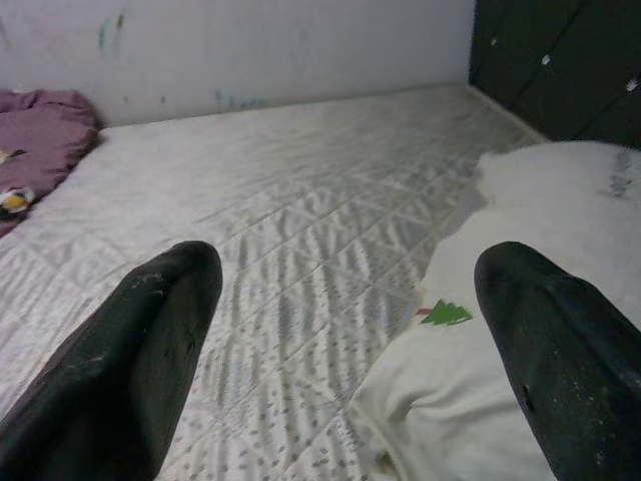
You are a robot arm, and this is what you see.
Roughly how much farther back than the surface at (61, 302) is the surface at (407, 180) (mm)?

around 208 mm

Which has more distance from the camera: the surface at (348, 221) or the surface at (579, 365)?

the surface at (348, 221)

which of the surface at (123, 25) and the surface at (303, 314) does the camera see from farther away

the surface at (123, 25)

